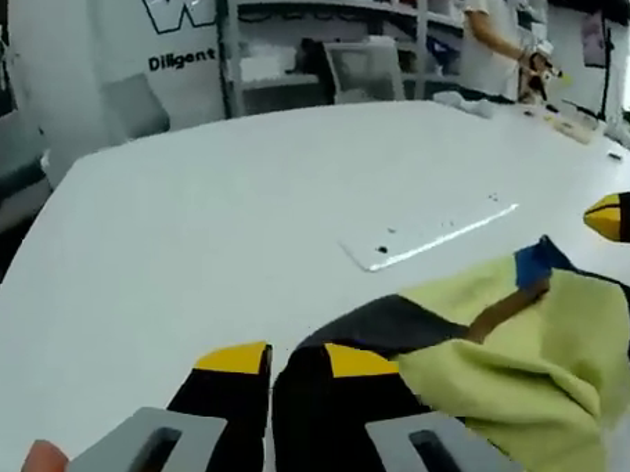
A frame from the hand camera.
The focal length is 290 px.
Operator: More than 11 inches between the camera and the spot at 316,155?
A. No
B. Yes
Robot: B
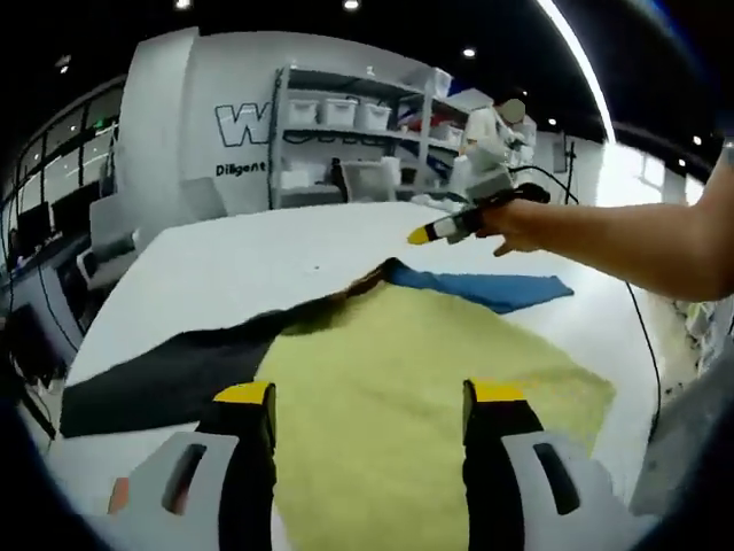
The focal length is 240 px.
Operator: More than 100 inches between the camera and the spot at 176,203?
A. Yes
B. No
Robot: B
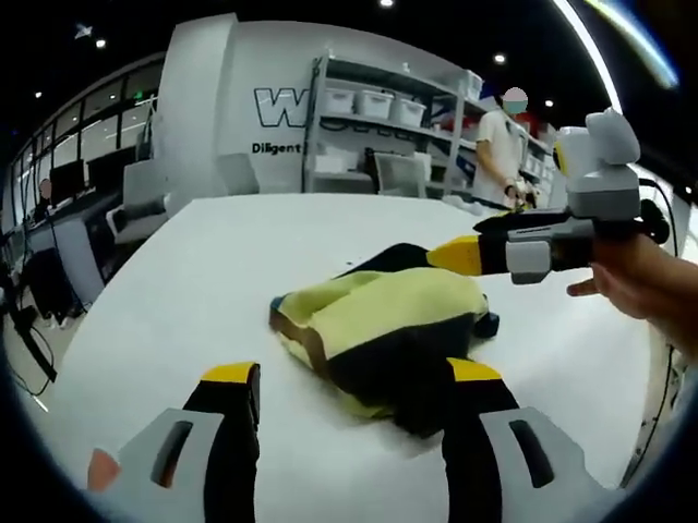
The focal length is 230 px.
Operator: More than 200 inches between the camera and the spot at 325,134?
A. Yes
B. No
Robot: B
